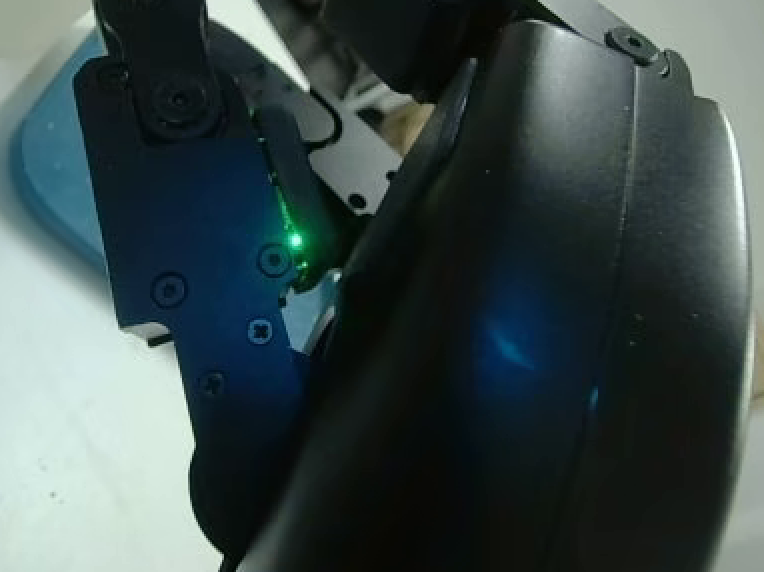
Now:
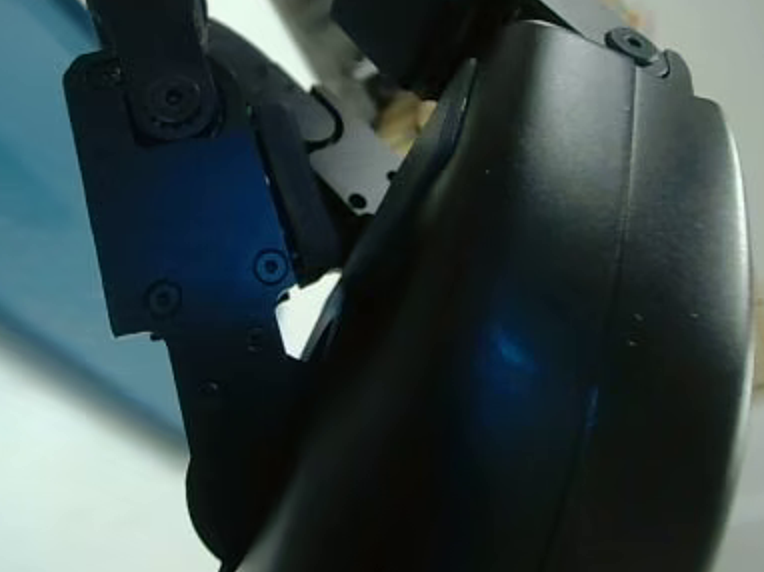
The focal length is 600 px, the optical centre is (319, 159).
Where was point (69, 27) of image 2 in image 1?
hidden
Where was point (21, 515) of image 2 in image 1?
hidden
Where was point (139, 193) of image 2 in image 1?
on the gripper
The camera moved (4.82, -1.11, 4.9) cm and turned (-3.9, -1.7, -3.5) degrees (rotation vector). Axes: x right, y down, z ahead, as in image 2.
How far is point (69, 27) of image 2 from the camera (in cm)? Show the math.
Same point in image 1: hidden, so can't triangulate
Depth by eye ≈ 31.4 cm
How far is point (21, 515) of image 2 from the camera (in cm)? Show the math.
Same point in image 1: hidden, so can't triangulate
Depth by eye ≈ 20.3 cm
